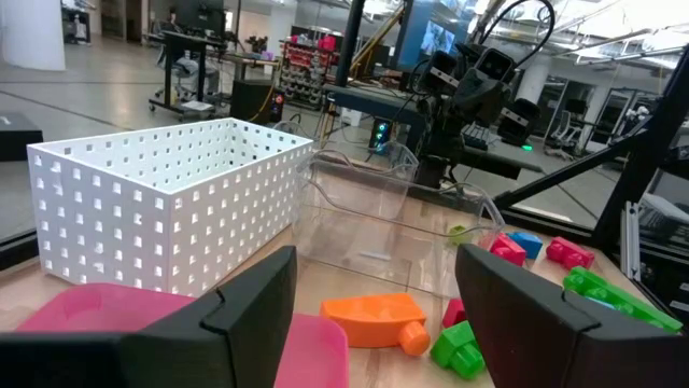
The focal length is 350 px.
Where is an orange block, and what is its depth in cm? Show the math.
Location: (381, 319)
Endpoints: (374, 295), (374, 347)
Apparent size = 347 - 295 = 52 px
True size ≈ 4.6 cm
Depth = focal length × true size / apparent size = 350 × 4.6 / 52 = 31.0 cm
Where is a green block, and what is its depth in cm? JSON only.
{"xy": [585, 283], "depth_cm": 49.0}
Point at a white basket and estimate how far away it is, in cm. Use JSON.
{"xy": [164, 201], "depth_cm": 25.9}
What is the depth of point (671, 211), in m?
1.535
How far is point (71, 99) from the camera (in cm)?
347.9
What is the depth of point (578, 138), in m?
3.542
